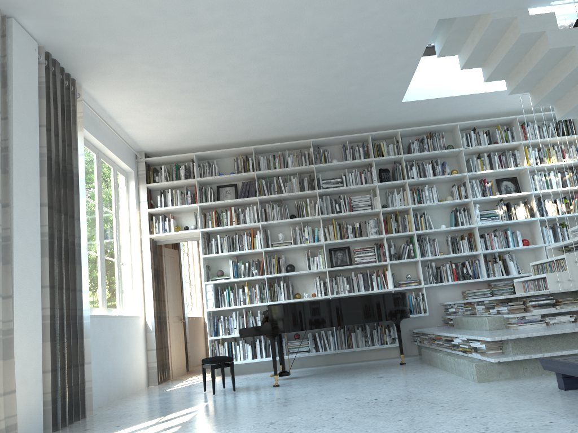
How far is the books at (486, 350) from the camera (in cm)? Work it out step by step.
Edges: (474, 351), (502, 350)
Physical span: about 24.0 cm
Apparent span = sqrt((502 - 474)^2 + (351 - 350)^2) = 28 px
Focal length: about 500 px
Distance = focal length * physical span / apparent span = 500 * 24.0 / 28 = 428.6 cm
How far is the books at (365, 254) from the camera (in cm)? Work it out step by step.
Edges: (354, 255), (375, 254)
Physical span: about 29.1 cm
Apparent span = sqrt((375 - 354)^2 + (255 - 254)^2) = 21 px
Distance = focal length * physical span / apparent span = 500 * 29.1 / 21 = 692.9 cm
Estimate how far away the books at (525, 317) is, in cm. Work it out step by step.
Edges: (504, 317), (541, 315)
Physical span: about 34.0 cm
Apparent span = sqrt((541 - 504)^2 + (317 - 315)^2) = 37 px
Distance = focal length * physical span / apparent span = 500 * 34.0 / 37 = 459.5 cm
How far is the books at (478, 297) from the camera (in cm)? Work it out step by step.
Edges: (463, 298), (491, 295)
Physical span: about 38.4 cm
Apparent span = sqrt((491 - 463)^2 + (298 - 295)^2) = 28 px
Distance = focal length * physical span / apparent span = 500 * 38.4 / 28 = 685.7 cm
